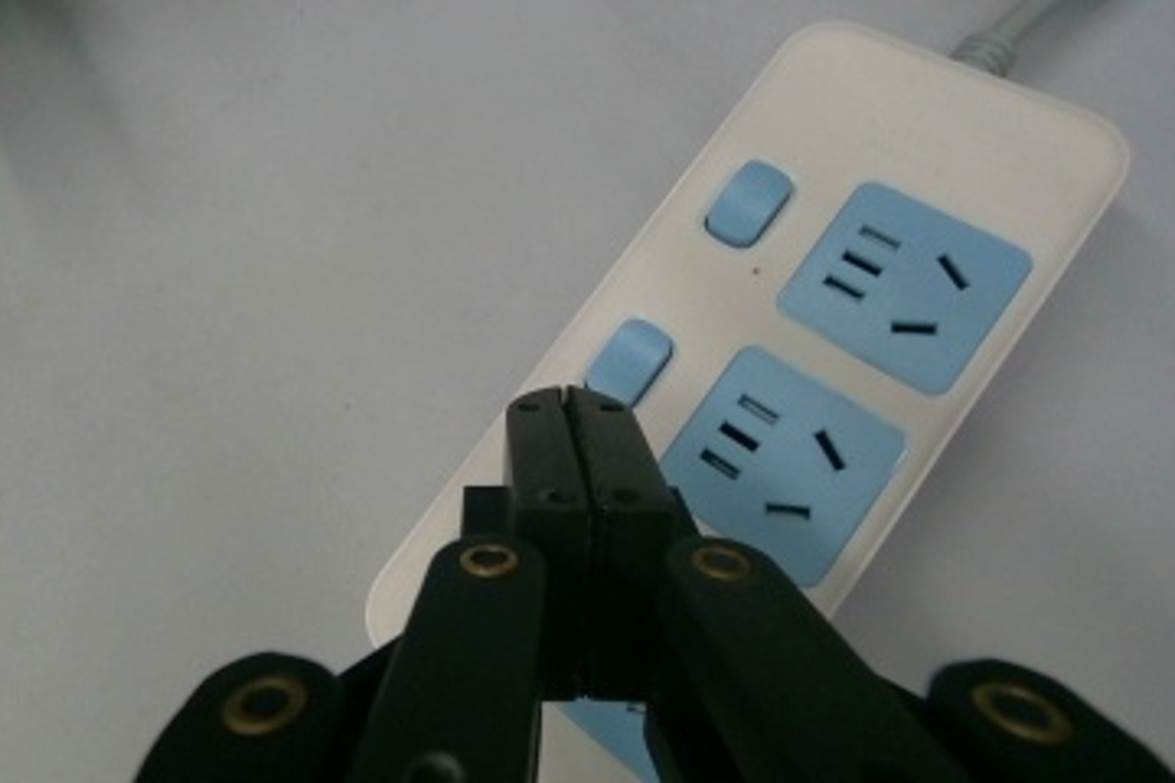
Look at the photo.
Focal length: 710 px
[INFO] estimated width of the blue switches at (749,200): 1.1cm
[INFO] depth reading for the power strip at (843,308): 13.4cm
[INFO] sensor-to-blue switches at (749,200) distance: 14.3cm
